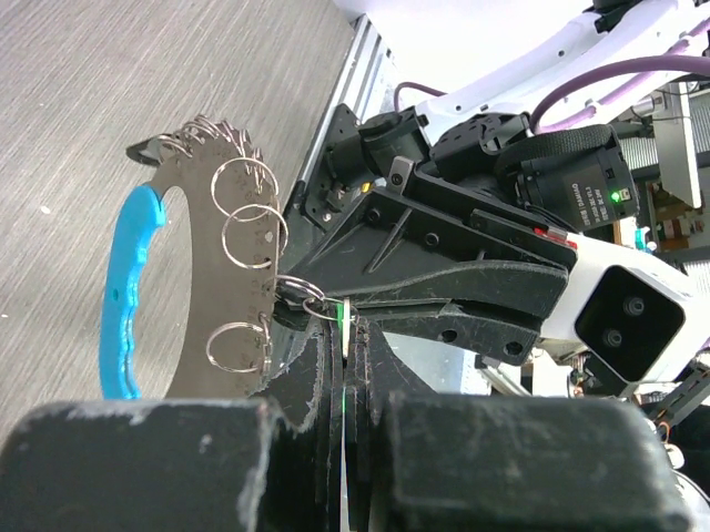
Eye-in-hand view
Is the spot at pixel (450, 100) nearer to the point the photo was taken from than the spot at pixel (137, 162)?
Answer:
No
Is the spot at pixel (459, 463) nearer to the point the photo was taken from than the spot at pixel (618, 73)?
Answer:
Yes
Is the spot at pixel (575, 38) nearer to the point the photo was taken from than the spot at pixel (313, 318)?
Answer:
No
